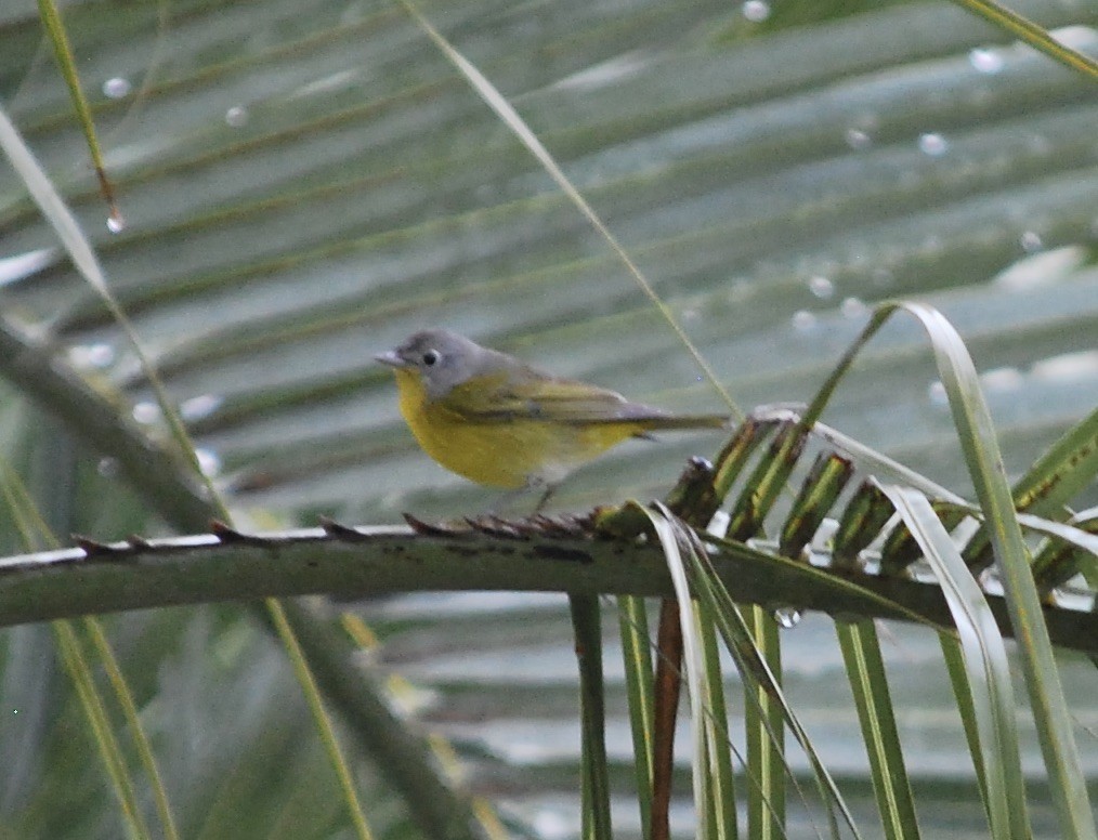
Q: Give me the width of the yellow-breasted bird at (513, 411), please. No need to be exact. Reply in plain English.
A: In reality, the yellow-breasted bird at (513, 411) is 4 cm wide.
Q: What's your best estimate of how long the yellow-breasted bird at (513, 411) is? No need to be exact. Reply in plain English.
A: Measured along its longest side, the yellow-breasted bird at (513, 411) is about 11 cm.
